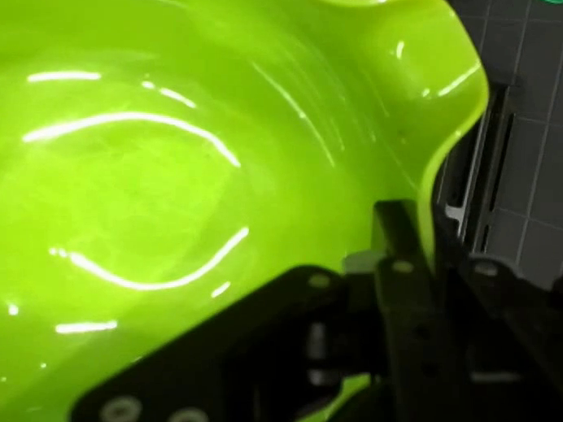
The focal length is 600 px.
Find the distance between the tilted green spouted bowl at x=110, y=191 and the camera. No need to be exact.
roughly 227 mm
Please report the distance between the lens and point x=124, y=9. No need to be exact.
roughly 193 mm
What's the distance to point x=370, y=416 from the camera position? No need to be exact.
roughly 88 mm
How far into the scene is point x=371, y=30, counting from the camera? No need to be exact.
roughly 173 mm
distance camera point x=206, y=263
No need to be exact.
roughly 235 mm
